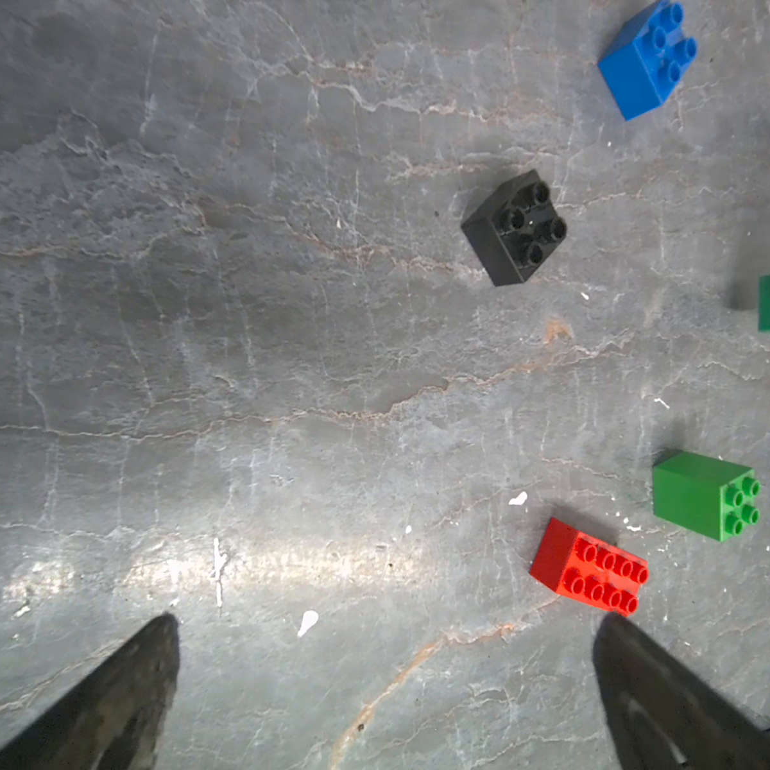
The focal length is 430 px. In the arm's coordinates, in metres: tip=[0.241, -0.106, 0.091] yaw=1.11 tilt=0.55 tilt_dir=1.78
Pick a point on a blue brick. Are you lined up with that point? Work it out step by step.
Blue brick: pixel (650, 54)
Spot straight below the gripper: (289, 498)
Gap right in the image ≈ 0.166 m
Gap up in the image ≈ 0.178 m
Image right, in the arm's axes = (cos(yaw), sin(yaw)) = (cos(1.11), sin(1.11)) = (0.445, 0.896)
Image up, in the arm's axes = (-sin(yaw), cos(yaw)) = (-0.896, 0.445)
Move = gap right × image right + gap up × image up = 0.166 × (0.445, 0.896) + 0.178 × (-0.896, 0.445) = (-0.086, 0.228) m
Goal = tip + move = (0.241, -0.106) + (-0.086, 0.228) = (0.155, 0.122) m
Length of the move = √((-0.086)² + 0.228²) = 0.244 m
Lined up (within 0.02 m)? 0.244 ≥ 0.02, so no
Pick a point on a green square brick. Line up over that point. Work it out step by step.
Green square brick: pixel (706, 490)
Spot straight below the gripper: (289, 498)
Gap right in the image ≈ 0.224 m
Gap up in the image ≈ -0.023 m
Image right, in the arm's axes = (cos(yaw), sin(yaw)) = (cos(1.11), sin(1.11)) = (0.445, 0.896)
Image up, in the arm's axes = (-sin(yaw), cos(yaw)) = (-0.896, 0.445)
Move = gap right × image right + gap up × image up = 0.224 × (0.445, 0.896) + (-0.023) × (-0.896, 0.445) = (0.120, 0.190) m
Goal = tip + move = (0.241, -0.106) + (0.120, 0.190) = (0.361, 0.084) m
Length of the move = √(0.120² + 0.190²) = 0.225 m
Already lined up (within 0.02 m)? 0.225 ≥ 0.02, so no
